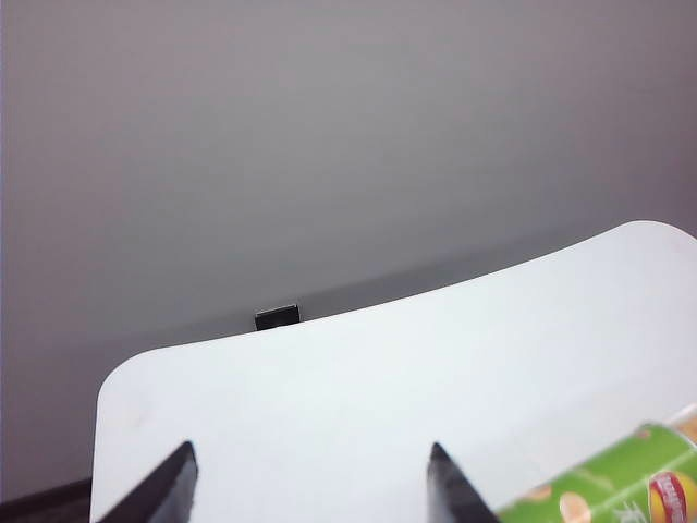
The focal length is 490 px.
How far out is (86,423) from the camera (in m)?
1.031

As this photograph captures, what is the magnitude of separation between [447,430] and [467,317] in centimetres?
15.4

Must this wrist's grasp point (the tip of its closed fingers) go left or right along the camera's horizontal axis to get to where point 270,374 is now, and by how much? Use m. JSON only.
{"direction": "left", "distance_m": 0.082}

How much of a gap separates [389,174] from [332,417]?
536 mm

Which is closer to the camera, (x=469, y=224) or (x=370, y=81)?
(x=370, y=81)

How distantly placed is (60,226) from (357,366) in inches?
21.30

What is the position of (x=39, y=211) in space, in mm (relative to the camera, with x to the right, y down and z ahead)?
(-472, -76, 738)

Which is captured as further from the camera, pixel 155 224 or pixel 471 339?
pixel 155 224

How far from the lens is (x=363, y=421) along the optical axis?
1.522 feet

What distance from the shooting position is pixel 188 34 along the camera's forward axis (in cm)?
66.4

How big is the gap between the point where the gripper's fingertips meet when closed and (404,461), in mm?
364

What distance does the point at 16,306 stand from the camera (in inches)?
32.20

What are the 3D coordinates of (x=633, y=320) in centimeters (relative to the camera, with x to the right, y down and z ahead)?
(30.3, 6.4, 54.7)

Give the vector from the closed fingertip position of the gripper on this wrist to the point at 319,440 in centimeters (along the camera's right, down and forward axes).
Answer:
(-2.5, 12.4, 35.5)

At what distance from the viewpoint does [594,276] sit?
0.611 metres

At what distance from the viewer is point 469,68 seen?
32.49 inches

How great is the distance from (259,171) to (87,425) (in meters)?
0.672

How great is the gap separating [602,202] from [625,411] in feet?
2.605

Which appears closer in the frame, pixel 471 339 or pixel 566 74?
pixel 471 339

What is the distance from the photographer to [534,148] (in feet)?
3.196

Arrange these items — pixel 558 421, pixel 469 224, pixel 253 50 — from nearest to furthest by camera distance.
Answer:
pixel 558 421, pixel 253 50, pixel 469 224

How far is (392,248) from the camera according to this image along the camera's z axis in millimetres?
1015

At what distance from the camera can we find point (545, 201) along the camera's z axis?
1073 millimetres

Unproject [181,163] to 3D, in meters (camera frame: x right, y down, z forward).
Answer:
(-0.272, -0.152, 0.764)

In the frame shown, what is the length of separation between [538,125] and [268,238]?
55.1cm

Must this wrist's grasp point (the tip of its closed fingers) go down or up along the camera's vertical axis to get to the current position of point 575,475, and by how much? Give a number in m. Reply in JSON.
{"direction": "down", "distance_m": 0.106}

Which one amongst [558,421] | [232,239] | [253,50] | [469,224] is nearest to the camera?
[558,421]
